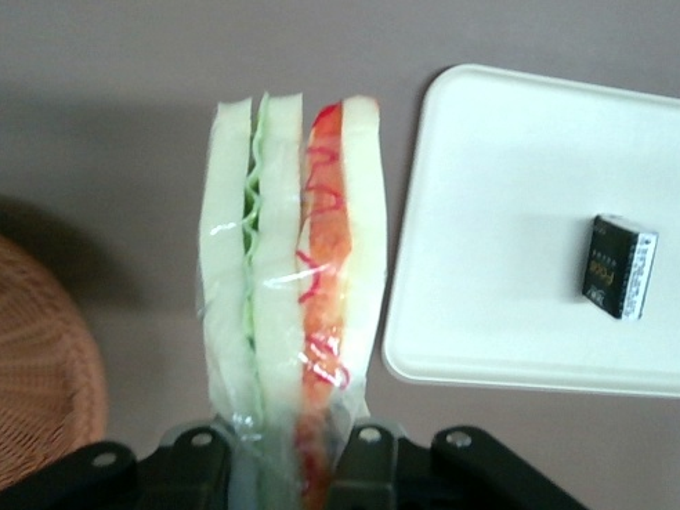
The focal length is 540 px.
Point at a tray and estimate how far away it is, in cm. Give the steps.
Position in the image: (518, 224)
Edge pixels: (577, 391), (627, 91)
Size in pixels = √((627 − 577)² + (391 − 91)²) = 304 px
True size ≈ 26.8 cm
Depth = focal length × true size ÷ size in pixels = 540 × 26.8 ÷ 304 = 47.6 cm
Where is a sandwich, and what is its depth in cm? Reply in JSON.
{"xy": [293, 292], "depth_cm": 13.3}
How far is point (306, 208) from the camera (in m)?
0.145
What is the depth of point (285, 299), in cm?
13.2
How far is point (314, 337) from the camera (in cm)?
12.9
